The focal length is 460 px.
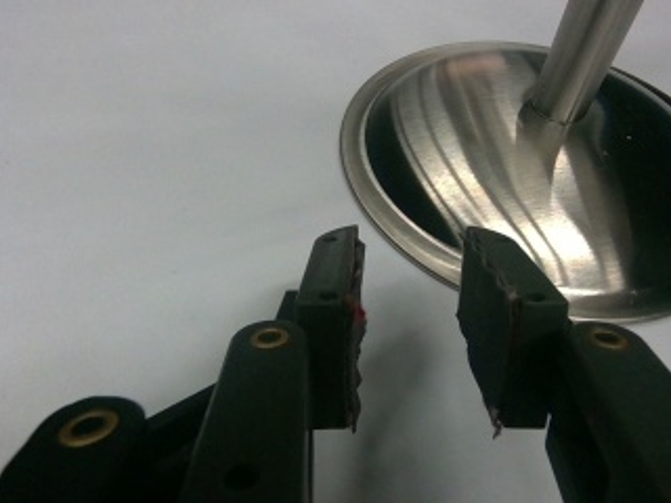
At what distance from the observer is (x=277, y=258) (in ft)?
0.438

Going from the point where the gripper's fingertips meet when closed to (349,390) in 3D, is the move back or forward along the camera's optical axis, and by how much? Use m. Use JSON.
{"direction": "back", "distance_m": 0.042}

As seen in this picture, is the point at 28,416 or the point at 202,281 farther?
the point at 202,281

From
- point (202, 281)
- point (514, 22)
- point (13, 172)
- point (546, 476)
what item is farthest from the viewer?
point (514, 22)

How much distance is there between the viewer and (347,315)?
0.219 feet

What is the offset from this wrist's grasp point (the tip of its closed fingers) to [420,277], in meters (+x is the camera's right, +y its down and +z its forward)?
(0.006, 0.001, 0.017)

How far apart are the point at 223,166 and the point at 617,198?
0.131 meters

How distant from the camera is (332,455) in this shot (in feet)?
0.330

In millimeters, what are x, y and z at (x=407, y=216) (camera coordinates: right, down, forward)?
(22, -11, 138)

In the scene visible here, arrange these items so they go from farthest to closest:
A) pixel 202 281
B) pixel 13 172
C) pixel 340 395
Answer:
pixel 13 172
pixel 202 281
pixel 340 395

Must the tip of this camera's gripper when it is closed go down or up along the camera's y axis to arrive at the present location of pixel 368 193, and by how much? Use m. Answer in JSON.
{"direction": "up", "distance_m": 0.025}

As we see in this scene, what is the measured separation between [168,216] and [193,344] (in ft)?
0.149

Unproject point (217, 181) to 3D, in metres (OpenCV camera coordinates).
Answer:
(-0.039, -0.023, 0.152)

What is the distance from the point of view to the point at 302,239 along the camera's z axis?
5.41 inches

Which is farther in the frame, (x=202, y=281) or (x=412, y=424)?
(x=202, y=281)

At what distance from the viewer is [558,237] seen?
0.132 meters

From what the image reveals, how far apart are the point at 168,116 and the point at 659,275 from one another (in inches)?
6.82

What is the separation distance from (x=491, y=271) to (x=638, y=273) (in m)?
0.075

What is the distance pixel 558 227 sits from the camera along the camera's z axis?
13.4 cm

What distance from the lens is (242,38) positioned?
207 mm

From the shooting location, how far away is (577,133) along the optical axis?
6.22 inches

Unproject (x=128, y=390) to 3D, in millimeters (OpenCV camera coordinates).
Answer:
(-49, 33, 111)

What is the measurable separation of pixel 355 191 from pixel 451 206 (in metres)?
0.031

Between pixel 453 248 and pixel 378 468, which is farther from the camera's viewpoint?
pixel 453 248

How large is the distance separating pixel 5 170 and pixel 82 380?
0.283 feet

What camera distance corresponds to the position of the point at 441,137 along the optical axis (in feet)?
0.518

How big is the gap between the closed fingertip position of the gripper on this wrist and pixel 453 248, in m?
0.026
